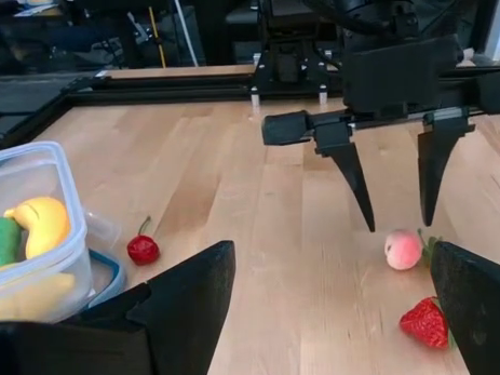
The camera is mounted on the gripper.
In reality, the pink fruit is 2.9 cm wide.
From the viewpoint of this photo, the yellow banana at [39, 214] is 28.7 cm away.
